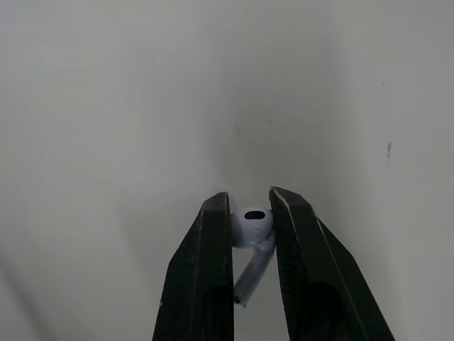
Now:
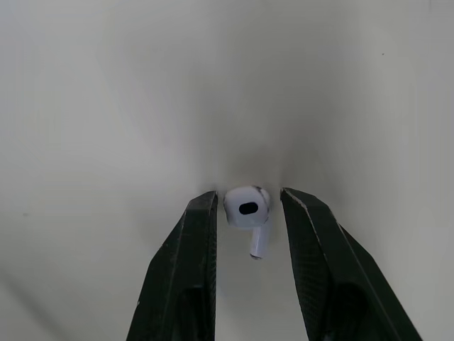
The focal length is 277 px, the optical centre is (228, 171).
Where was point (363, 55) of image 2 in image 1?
[343, 200]
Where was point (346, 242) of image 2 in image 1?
on the gripper
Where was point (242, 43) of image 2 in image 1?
[252, 183]
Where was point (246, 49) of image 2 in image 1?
[254, 187]
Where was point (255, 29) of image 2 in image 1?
[263, 174]
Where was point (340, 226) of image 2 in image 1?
on the gripper
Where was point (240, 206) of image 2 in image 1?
moved
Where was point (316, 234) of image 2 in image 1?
on the gripper
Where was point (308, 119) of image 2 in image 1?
hidden
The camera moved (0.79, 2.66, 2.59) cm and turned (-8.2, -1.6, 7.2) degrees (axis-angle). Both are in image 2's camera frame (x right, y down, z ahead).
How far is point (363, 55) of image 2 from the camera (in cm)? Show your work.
In image 1: (343, 200)
Lens distortion: small
Without the rotation = (343, 200) rotated by (8.2, 1.6, -7.2) degrees = (352, 145)
Parallax in y = 145 - 55 = 90 px
Pixels from centre = 145 - 171 = -26 px
Depth = (focal length * move down - pixels from centre * move ahead) / parallax = (277 * 2.66 - (-26) * 2.59) / 90 = (736.82 - (-67.34)) / 90 = 804.16 / 90 = 8.9 cm
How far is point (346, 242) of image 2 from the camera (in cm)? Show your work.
In image 1: it moves with the camera, so can't triangulate
Depth ≈ 6.6 cm
